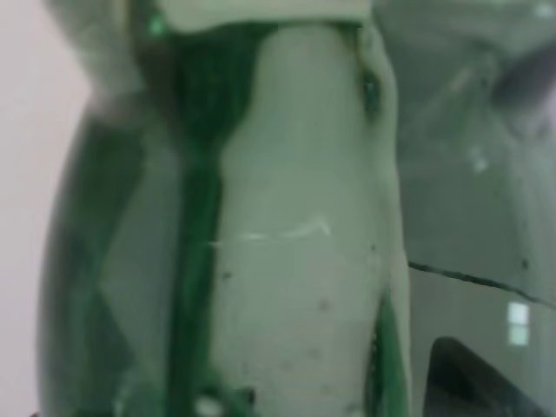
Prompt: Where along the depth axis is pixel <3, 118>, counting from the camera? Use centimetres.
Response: 19.2 centimetres, roughly.

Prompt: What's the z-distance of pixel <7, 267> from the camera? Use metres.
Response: It's roughly 0.202 metres from the lens.

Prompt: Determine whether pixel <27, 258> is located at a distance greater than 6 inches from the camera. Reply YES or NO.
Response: YES

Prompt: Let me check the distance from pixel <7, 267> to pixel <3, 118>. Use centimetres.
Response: Roughly 5.6 centimetres in a straight line.

